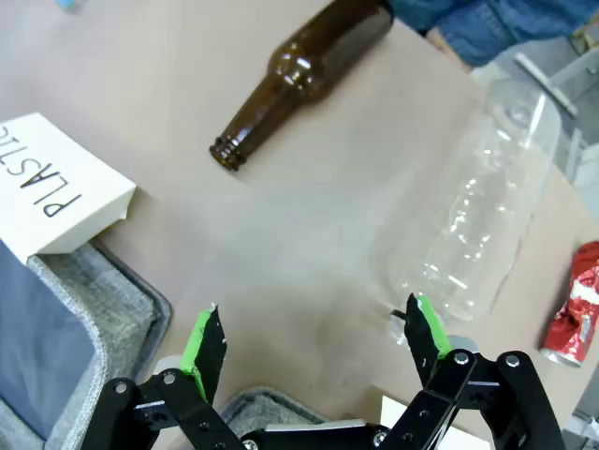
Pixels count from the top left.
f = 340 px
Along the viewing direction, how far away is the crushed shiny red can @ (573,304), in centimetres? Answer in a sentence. The distance from the camera to the crushed shiny red can @ (573,304) is 25 cm.
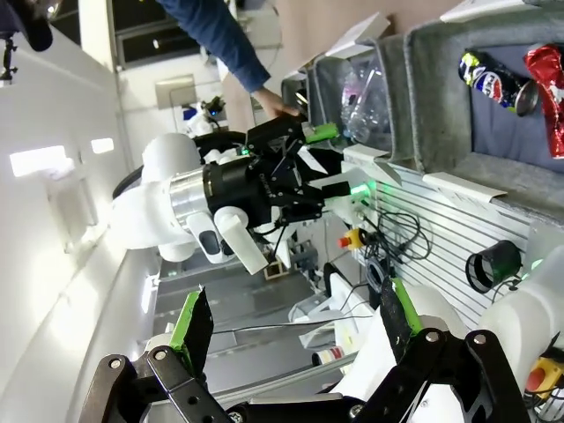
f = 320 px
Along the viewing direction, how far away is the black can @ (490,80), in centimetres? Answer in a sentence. The distance from the camera to the black can @ (490,80) is 32 cm.
